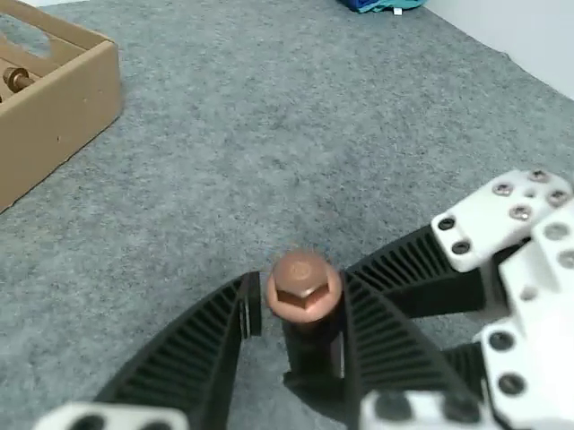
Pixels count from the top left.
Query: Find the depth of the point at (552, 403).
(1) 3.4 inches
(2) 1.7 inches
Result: (1)
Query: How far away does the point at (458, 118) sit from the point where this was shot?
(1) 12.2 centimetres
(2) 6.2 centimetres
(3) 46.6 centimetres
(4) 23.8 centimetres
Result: (3)
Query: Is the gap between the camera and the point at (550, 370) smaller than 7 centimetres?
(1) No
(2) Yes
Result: (1)
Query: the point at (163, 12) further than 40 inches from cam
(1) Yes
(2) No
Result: (2)
